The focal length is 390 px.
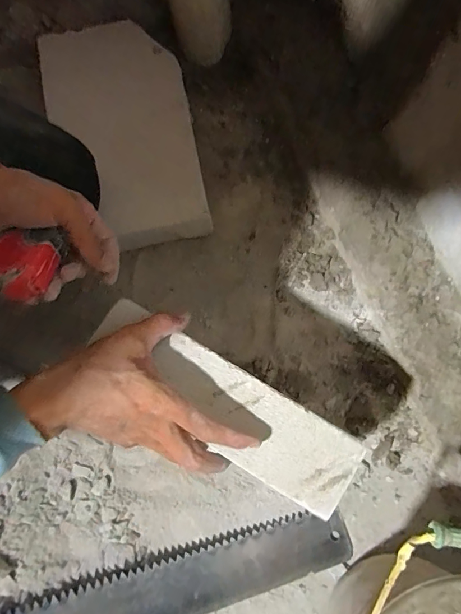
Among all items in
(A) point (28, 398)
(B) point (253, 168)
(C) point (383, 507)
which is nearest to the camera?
(A) point (28, 398)

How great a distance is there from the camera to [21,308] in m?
0.57

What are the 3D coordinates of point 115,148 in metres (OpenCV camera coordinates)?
(-0.162, -0.224, 0.548)

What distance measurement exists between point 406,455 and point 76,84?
69.9cm

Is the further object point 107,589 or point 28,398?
point 107,589

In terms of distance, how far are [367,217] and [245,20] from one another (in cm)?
38.5

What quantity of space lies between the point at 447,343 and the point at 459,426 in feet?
0.34

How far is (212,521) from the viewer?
1.722 feet

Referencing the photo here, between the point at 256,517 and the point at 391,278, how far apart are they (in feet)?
1.21

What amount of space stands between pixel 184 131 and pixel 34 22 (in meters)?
0.31

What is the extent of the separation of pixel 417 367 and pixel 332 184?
27.9 cm

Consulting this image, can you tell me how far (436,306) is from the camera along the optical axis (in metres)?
0.51

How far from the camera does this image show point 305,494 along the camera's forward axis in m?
0.34

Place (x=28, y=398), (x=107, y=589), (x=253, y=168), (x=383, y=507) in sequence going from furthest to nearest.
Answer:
1. (x=253, y=168)
2. (x=383, y=507)
3. (x=107, y=589)
4. (x=28, y=398)

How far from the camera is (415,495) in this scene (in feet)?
1.75

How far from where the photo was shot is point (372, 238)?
0.52m

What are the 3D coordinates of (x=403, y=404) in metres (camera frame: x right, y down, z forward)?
(0.242, 0.137, 0.546)

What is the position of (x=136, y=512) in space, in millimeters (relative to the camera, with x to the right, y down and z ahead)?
(-126, 276, 522)

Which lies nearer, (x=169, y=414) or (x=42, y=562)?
(x=169, y=414)

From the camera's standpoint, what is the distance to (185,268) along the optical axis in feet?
1.96

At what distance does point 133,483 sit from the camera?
0.53 metres

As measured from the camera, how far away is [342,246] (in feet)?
1.91

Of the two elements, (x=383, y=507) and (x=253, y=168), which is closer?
(x=383, y=507)
